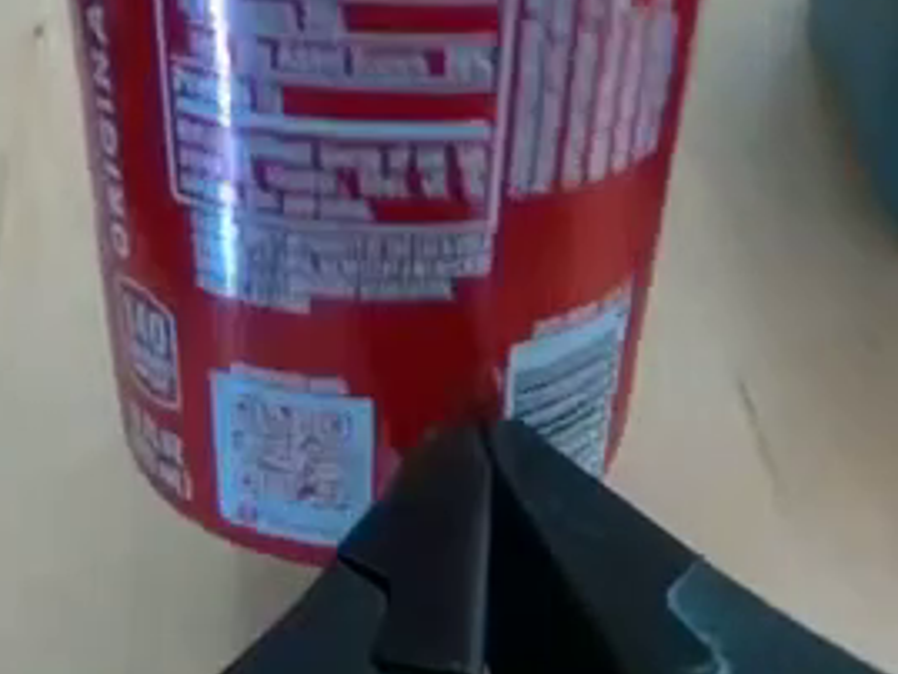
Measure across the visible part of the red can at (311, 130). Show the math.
Physical span ≈ 5.5 cm
Opposite edges: (91, 130), (676, 130)
Span in pixels = 676 − 91 = 585 px
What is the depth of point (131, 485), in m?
0.181
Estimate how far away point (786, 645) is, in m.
0.064
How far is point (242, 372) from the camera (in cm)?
10.0
